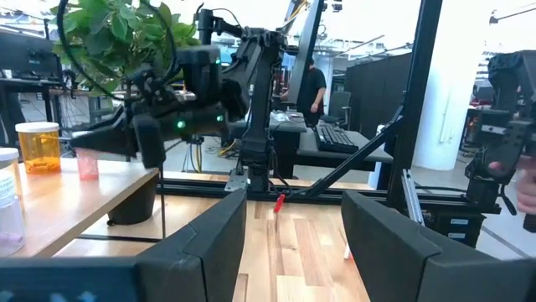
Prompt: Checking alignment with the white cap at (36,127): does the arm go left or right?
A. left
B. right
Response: A

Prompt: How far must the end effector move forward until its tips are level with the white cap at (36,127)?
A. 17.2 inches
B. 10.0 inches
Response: B

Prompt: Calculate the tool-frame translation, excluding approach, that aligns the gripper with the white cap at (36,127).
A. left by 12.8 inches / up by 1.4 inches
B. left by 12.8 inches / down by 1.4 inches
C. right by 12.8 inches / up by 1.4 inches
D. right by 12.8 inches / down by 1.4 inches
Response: B

